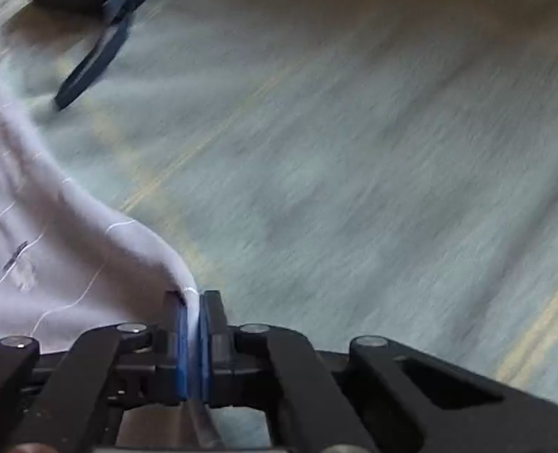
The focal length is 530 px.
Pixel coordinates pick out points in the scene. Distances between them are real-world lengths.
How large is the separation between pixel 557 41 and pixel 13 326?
8.89 inches

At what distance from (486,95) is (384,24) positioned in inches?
2.61

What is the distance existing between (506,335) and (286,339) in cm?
6.0

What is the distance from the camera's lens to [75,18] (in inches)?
14.71

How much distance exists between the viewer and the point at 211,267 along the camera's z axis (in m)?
0.177

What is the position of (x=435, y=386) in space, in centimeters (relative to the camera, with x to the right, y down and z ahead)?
(2.6, 2.6, 8.0)

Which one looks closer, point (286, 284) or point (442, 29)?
point (286, 284)

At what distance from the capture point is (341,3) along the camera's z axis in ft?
0.771

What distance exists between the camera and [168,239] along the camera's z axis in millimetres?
192

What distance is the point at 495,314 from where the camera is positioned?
0.413ft

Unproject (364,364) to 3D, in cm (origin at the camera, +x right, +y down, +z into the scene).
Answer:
(1.5, 2.3, 8.6)

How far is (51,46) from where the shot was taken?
36.4cm

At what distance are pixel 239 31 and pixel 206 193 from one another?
0.343ft

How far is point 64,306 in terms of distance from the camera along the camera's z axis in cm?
17.8

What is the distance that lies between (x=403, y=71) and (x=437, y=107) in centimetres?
2.5

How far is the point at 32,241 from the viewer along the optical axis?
211 mm

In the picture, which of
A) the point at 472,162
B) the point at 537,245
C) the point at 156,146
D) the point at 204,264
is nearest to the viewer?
the point at 537,245

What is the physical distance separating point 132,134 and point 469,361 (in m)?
0.187

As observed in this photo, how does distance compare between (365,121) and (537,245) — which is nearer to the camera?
(537,245)

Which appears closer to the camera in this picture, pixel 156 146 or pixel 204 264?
pixel 204 264

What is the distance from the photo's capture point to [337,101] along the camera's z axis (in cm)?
19.8

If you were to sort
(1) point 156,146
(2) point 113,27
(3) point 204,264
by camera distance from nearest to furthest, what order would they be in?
(3) point 204,264, (1) point 156,146, (2) point 113,27

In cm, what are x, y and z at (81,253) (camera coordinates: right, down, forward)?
(-7.3, 1.1, 19.0)
